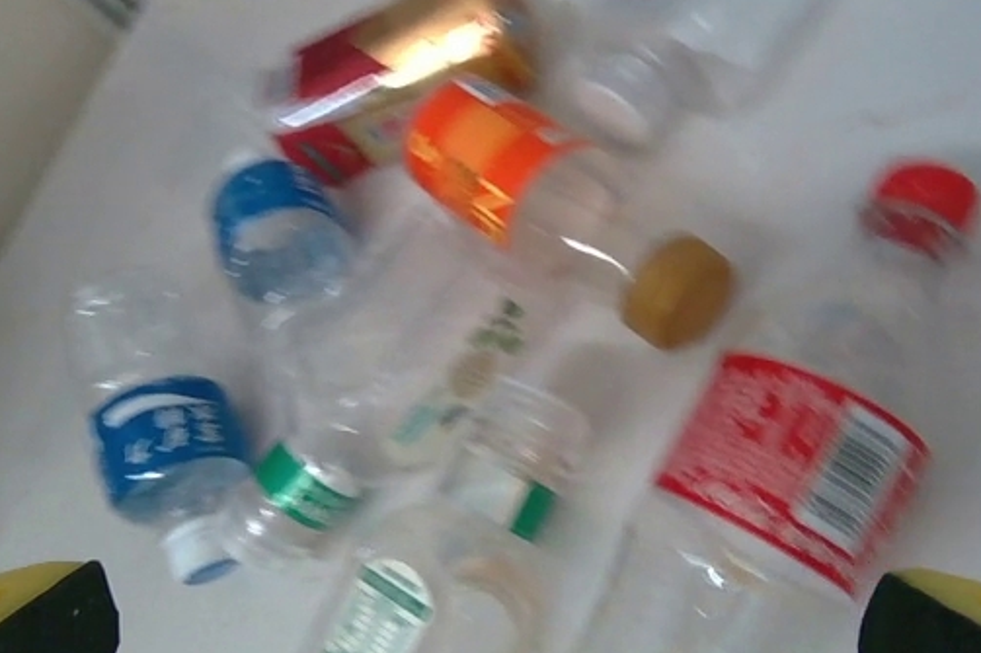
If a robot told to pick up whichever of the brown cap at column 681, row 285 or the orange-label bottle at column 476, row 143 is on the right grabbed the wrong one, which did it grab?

the orange-label bottle

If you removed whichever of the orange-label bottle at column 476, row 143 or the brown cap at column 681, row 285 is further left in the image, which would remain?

the brown cap

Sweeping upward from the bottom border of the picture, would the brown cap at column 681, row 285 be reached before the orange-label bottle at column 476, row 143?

yes

